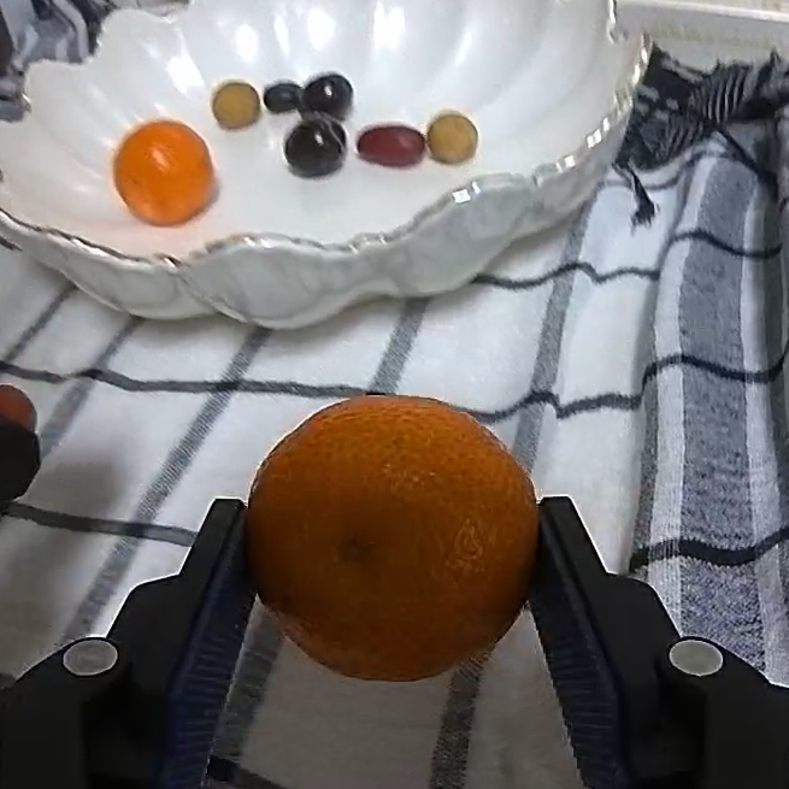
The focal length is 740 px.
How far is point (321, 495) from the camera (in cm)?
10.4
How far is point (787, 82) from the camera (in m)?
0.285
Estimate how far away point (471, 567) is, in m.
0.098
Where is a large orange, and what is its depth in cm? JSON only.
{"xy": [389, 517], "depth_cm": 10.0}
